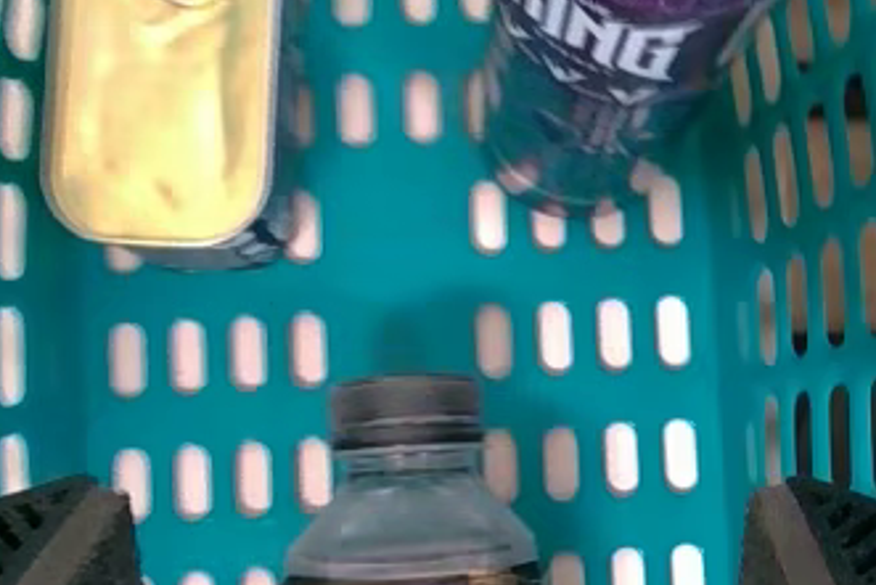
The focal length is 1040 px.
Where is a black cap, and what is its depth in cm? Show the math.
Pixel: (390, 408)
Endpoints: (331, 414), (479, 407)
Size in the image = √((479 - 331)² + (414 - 407)²) = 148 px
Real size ≈ 3.7 cm
Depth = focal length × real size / size in the image = 1040 × 3.7 / 148 = 26.0 cm
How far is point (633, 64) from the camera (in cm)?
19.0
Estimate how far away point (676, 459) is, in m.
0.312
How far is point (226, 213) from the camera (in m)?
0.263
